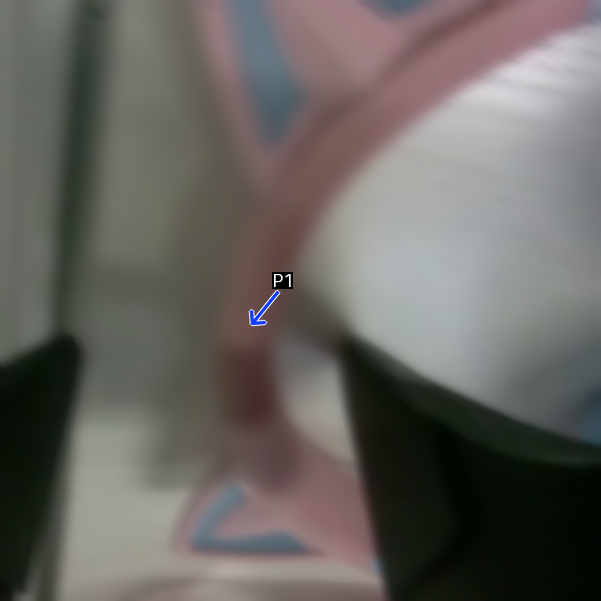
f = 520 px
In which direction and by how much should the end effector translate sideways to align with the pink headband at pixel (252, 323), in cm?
1.2 cm right

